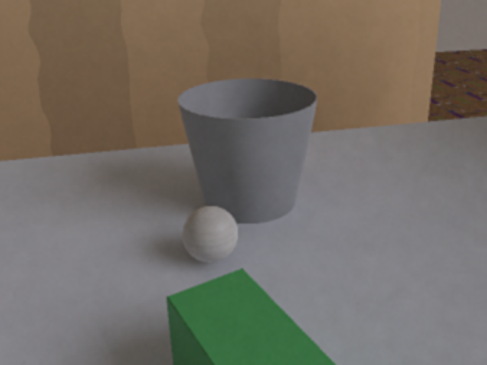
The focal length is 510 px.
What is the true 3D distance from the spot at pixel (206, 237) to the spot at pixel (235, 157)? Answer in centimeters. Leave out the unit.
7.2
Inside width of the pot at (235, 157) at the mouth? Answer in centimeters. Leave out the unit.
12.1
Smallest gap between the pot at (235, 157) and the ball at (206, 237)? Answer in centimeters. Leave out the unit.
2.8
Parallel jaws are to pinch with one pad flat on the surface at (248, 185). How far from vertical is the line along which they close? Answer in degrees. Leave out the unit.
80
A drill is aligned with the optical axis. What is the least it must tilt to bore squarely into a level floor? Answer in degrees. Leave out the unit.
64
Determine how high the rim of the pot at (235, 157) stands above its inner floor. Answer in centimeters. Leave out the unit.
9.7
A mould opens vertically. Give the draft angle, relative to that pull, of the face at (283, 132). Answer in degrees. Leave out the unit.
9
